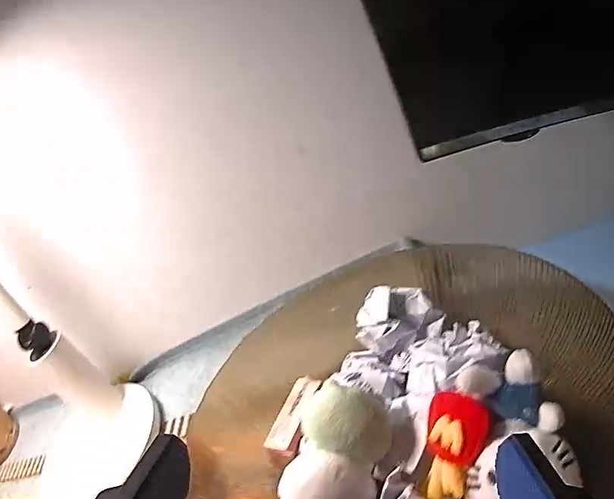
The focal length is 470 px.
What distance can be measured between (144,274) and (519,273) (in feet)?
1.014

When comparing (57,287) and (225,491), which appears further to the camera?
(57,287)

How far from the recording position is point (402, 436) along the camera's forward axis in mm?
241

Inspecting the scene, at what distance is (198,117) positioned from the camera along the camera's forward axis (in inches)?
13.01

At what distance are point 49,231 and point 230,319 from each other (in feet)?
0.627

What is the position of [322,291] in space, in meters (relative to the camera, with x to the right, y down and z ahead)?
(0.012, 0.033, 0.365)

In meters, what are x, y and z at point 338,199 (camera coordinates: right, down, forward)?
(0.024, -0.039, 0.362)

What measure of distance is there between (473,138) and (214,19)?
189 millimetres

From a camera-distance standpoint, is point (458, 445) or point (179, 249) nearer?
point (458, 445)

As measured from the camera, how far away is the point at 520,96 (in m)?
0.236

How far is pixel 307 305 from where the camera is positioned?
36.3 centimetres

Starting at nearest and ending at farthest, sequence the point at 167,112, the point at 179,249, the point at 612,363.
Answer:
the point at 612,363, the point at 167,112, the point at 179,249

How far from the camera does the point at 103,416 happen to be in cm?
42.5

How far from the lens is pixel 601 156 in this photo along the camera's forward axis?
0.341 metres

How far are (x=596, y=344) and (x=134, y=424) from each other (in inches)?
15.68

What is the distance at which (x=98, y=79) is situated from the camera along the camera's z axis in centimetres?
31.5

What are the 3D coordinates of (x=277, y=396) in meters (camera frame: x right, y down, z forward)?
(-0.022, 0.105, 0.326)

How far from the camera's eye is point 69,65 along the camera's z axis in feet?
1.013

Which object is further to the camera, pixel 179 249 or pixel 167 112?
pixel 179 249

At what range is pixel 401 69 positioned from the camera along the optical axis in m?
0.233

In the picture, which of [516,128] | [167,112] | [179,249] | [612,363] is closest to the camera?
[612,363]

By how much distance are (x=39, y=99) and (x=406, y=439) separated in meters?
0.363

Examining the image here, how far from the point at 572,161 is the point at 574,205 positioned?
4.2 cm
